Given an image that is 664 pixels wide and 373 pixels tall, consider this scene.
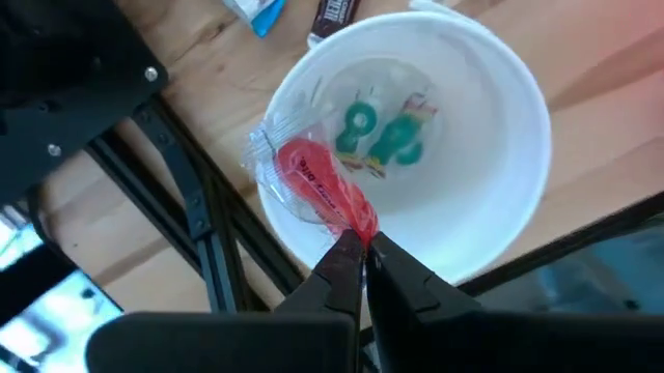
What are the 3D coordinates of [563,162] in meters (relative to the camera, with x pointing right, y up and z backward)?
(0.198, 0.024, -0.288)

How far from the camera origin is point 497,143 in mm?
197

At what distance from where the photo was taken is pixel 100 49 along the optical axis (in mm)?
238

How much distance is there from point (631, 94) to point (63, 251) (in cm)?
53.0

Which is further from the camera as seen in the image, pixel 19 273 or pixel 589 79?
pixel 19 273

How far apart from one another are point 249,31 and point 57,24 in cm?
11.9

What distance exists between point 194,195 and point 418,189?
0.174 metres

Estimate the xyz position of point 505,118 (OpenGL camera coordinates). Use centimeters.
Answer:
(9.4, 3.9, -18.4)

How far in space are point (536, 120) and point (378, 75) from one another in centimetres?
12.0

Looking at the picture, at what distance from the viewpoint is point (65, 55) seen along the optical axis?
0.213m

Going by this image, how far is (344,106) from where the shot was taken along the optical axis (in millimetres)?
261

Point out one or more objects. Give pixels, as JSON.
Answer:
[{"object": "red-wrapped candy", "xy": [327, 192]}]

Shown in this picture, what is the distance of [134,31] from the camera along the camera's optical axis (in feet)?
0.777

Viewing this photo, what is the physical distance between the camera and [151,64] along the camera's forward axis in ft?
0.799

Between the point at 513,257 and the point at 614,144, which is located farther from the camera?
the point at 513,257

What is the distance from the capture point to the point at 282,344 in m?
0.035

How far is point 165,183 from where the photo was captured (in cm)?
29.5

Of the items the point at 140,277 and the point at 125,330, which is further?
the point at 140,277
